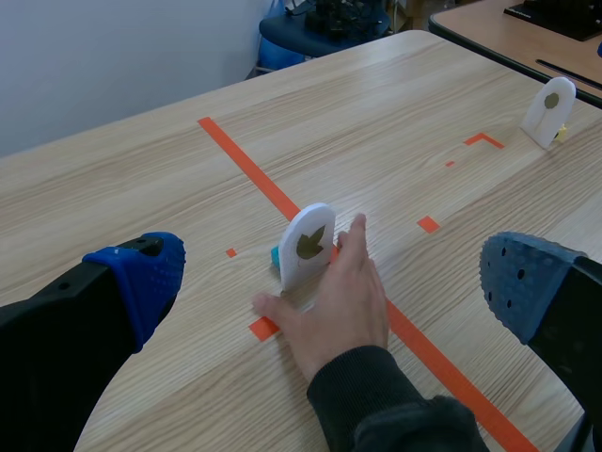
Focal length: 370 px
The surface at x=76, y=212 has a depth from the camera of 15.9 inches.
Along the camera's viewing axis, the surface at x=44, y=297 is 2.8 inches out.
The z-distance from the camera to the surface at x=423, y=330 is 12.9 inches.
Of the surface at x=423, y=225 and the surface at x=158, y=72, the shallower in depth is the surface at x=423, y=225.
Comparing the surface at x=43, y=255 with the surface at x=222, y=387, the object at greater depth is the surface at x=43, y=255.
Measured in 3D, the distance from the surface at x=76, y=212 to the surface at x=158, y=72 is 36.8 inches.
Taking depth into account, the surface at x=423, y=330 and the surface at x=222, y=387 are 7.0 inches apart.
